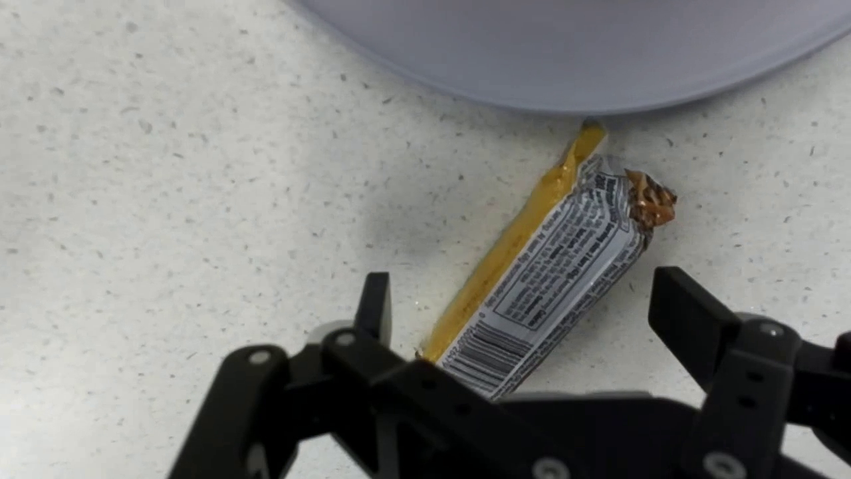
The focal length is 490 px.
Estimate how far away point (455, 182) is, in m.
0.177
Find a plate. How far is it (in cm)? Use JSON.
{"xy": [566, 59], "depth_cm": 15.0}
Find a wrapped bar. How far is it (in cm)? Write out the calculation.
Location: (548, 266)
Endpoints: (501, 234), (592, 305)
Size in pixels = √((592 - 501)² + (305 - 234)²) = 115 px
Actual size ≈ 4.1 cm
Distance = focal length × actual size / size in pixels = 490 × 4.1 / 115 = 17.5 cm
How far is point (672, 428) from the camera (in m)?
0.089
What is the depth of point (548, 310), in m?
0.178
